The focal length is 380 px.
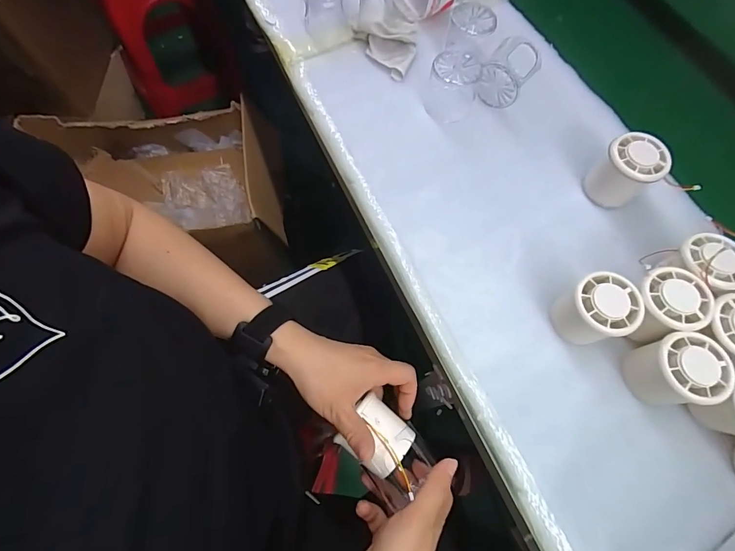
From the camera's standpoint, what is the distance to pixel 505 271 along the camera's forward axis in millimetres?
394

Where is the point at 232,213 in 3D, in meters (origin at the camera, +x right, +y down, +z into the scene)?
(-0.330, -0.152, 0.941)

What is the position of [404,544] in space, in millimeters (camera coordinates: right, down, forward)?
(27, 194, 277)

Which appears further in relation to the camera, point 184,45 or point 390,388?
point 184,45

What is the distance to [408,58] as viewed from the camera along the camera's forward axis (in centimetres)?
48.8

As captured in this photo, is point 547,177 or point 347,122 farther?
point 347,122

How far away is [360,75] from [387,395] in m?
0.395

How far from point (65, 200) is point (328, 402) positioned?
0.758 ft

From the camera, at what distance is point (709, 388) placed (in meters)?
0.296

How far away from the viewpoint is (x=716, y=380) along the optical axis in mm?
298

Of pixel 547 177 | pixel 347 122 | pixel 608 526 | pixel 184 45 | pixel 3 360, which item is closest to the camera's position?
pixel 3 360

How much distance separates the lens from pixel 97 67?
1.404m

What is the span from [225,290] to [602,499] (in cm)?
36.5

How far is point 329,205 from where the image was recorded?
1268 mm

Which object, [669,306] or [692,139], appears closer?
[669,306]

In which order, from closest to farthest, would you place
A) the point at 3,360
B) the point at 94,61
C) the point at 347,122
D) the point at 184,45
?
the point at 3,360 → the point at 347,122 → the point at 94,61 → the point at 184,45

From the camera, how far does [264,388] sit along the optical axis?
1.154 feet

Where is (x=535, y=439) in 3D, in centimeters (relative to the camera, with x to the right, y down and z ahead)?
(14.8, 14.4, 33.8)

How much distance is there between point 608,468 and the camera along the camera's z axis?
33.2 cm

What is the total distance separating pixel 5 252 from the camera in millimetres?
174

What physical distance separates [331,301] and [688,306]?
403mm

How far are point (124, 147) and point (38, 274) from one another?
98.1cm

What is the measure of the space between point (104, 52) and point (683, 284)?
179.6 cm
